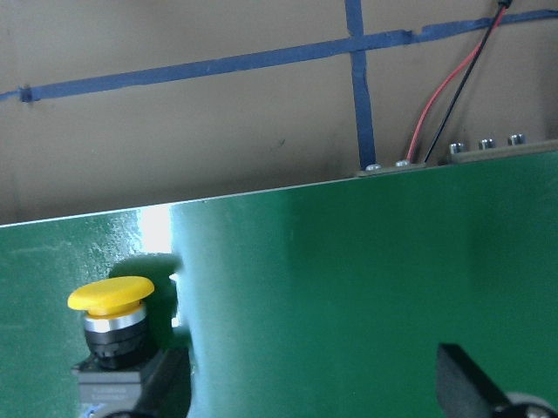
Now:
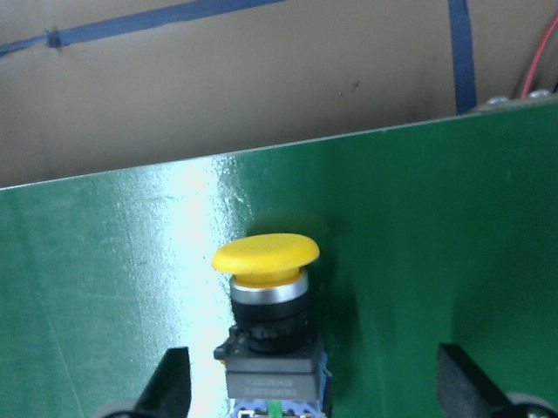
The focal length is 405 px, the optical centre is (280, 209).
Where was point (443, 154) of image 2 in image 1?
[331, 208]
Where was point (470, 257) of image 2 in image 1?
[353, 285]
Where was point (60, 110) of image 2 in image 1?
[30, 156]
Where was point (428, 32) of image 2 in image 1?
[337, 103]
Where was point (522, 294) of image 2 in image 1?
[392, 313]
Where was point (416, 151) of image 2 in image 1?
[312, 205]
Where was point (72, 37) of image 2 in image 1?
[42, 94]
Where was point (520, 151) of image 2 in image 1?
[385, 207]
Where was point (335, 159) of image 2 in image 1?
[253, 211]
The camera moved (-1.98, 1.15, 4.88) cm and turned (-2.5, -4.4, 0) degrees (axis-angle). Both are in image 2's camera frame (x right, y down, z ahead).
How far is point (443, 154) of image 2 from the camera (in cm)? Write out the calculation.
Same point in image 1: (331, 208)
Lens distortion: small
Without the rotation = (331, 208) rotated by (2.5, 4.4, 0) degrees = (363, 190)
Disparity in x = 363 - 443 = -80 px
Pixels from centre = 363 - 280 = 83 px
Depth = (focal length × move right - pixels from centre × move ahead) / disparity = (405 × (-1.98) - 83 × 4.88) / (-80) = (-801.9 - 405.04) / (-80) = -1206.94 / (-80) = 15.1 cm
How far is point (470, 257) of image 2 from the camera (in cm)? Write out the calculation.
Same point in image 1: (353, 285)
Lens distortion: small
Without the rotation = (353, 285) rotated by (2.5, 4.4, 0) degrees = (385, 268)
Disparity in x = 385 - 470 = -85 px
Pixels from centre = 385 - 280 = 105 px
Depth = (focal length × move right - pixels from centre × move ahead) / disparity = (405 × (-1.98) - 105 × 4.88) / (-85) = (-801.9 - 512.4) / (-85) = -1314.3 / (-85) = 15.5 cm
